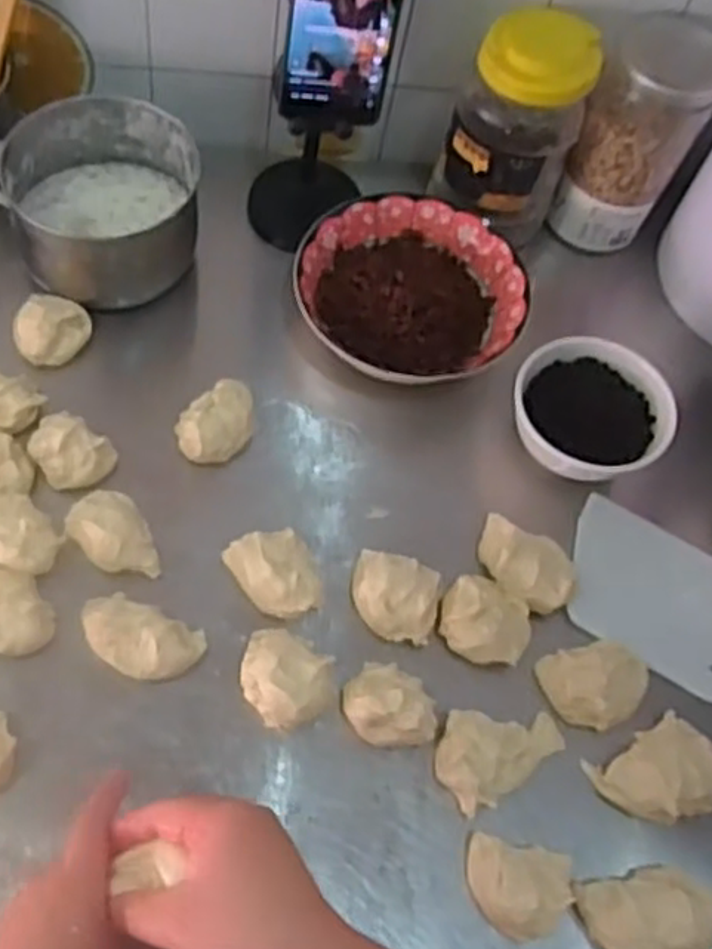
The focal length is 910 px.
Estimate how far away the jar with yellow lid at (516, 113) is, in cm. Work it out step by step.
Opposite edges: (578, 14), (493, 230)
Actual size: about 17.9 cm
Size in pixels = sqrt((578 - 493)^2 + (230 - 14)^2) = 232 px
Distance from the camera = focal length * actual size / size in pixels = 910 * 17.9 / 232 = 70.2 cm
